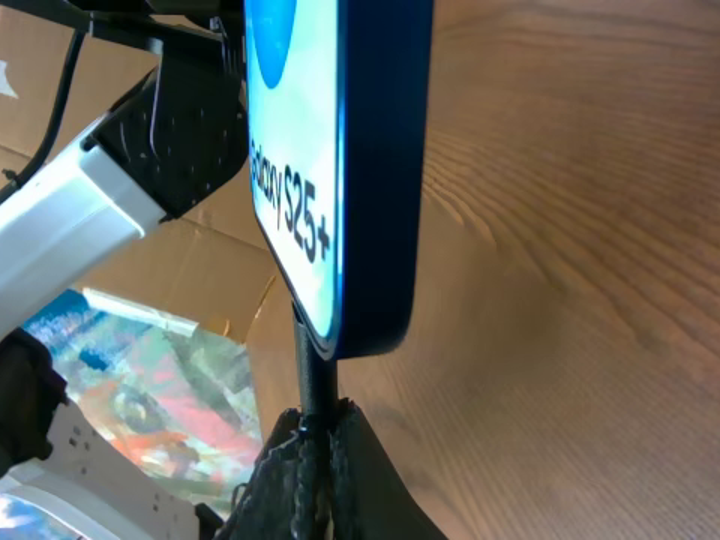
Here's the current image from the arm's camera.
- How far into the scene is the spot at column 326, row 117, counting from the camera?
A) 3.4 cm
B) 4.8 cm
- B
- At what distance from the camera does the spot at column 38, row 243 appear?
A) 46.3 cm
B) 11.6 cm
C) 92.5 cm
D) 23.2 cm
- D
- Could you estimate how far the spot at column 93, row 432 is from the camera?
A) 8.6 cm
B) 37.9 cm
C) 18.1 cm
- B
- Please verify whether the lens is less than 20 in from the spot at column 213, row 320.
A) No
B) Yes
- A
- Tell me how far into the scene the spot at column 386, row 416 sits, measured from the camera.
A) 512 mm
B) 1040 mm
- A
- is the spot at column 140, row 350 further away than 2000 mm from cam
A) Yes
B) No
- B
